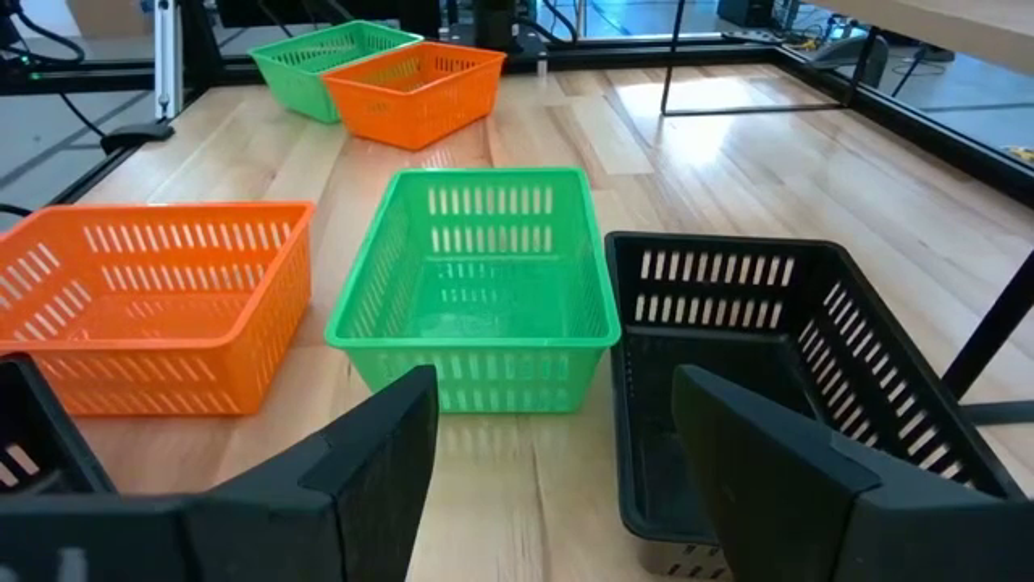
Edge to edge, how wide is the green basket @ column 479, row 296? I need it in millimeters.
About 111 millimeters
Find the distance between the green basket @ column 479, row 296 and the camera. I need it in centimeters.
About 31 centimeters
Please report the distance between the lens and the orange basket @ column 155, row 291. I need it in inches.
About 12 inches
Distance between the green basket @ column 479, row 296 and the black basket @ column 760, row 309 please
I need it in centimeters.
About 15 centimeters
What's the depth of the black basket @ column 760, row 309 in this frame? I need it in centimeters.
About 26 centimeters
